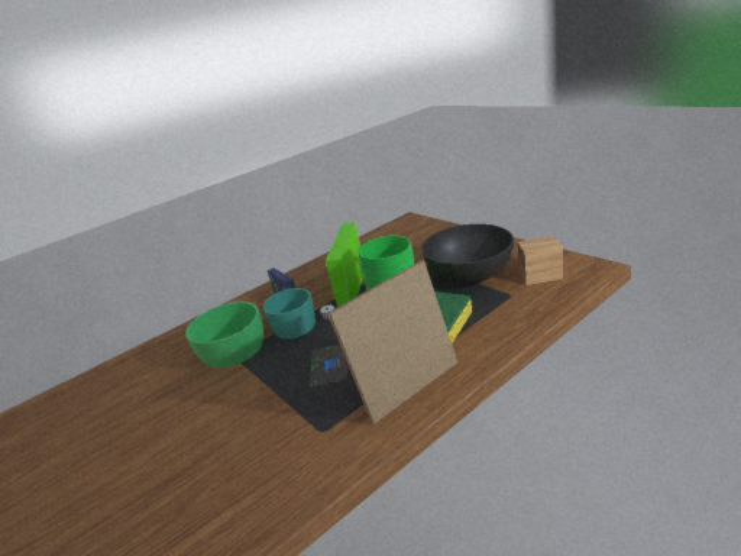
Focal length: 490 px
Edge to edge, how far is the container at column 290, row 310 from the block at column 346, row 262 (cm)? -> 4 centimeters
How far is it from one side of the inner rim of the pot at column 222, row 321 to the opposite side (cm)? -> 11 centimeters
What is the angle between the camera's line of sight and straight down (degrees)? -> 63°
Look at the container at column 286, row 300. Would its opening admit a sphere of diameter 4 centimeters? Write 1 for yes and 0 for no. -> 1
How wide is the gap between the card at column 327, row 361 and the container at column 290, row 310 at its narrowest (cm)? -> 5 centimeters
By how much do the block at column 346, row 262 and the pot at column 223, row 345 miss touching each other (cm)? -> 13 centimeters
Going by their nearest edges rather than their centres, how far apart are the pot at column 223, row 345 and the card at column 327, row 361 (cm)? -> 9 centimeters
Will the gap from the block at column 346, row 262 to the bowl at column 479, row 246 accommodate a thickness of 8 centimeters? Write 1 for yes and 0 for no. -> 1
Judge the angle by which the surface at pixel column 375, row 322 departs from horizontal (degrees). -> 76°
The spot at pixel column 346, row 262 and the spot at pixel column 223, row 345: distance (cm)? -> 24 centimeters
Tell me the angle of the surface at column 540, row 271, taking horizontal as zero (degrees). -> 90°
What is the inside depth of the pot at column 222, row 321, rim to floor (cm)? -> 5 centimeters
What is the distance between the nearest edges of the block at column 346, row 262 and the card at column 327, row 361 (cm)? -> 9 centimeters
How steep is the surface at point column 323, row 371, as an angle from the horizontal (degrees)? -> 0°
